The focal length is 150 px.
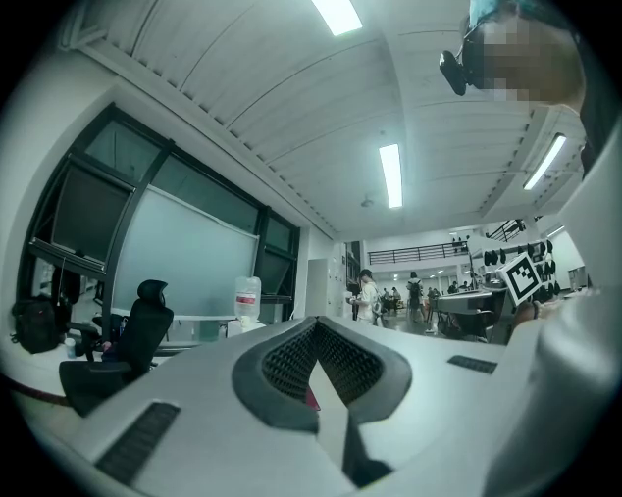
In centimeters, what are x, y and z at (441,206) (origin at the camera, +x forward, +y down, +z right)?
(232.5, -83.7, 260.3)

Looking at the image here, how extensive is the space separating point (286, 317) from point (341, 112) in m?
3.128

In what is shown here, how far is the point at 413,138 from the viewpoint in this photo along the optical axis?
1.272m

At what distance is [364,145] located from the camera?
151.6 cm

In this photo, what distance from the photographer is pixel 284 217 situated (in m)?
2.783

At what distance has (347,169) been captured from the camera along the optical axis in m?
1.911

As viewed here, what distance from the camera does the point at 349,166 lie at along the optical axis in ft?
6.092

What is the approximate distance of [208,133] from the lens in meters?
1.201

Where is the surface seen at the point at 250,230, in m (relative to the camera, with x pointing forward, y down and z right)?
(2.272, -0.281, -0.963)

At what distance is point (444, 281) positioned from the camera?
3.996 metres

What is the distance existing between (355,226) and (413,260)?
2.591 meters

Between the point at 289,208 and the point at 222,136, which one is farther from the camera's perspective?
the point at 289,208

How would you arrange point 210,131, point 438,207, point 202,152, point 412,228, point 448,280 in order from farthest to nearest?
point 448,280
point 412,228
point 438,207
point 202,152
point 210,131

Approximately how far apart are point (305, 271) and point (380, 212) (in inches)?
75.97

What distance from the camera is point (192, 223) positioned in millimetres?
1437

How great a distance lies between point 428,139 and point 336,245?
3.320 metres

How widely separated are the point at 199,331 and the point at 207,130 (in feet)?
8.069

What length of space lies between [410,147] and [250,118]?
1.885 m

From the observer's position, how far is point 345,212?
117.98 inches

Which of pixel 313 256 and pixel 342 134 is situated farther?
pixel 313 256

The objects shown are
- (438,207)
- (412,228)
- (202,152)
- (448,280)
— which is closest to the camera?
(202,152)

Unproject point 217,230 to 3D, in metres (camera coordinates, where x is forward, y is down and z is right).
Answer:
(1.708, -0.223, -1.190)

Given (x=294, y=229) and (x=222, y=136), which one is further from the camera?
(x=294, y=229)
